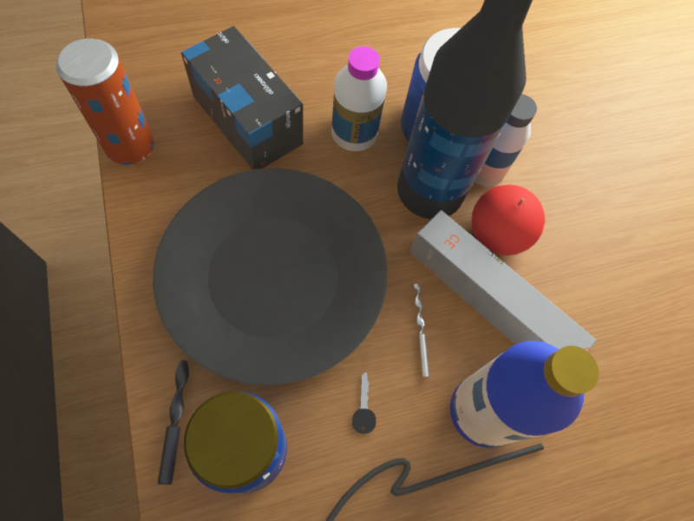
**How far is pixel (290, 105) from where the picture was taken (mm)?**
approximately 554 mm

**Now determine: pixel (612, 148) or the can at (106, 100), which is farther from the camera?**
pixel (612, 148)

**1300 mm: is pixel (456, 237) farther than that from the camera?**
no

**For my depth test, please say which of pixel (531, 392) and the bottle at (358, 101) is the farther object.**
the bottle at (358, 101)

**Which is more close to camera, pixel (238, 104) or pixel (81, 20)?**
pixel (238, 104)

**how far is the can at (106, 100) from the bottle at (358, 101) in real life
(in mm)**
approximately 235 mm

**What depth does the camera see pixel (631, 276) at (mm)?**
approximately 585 mm

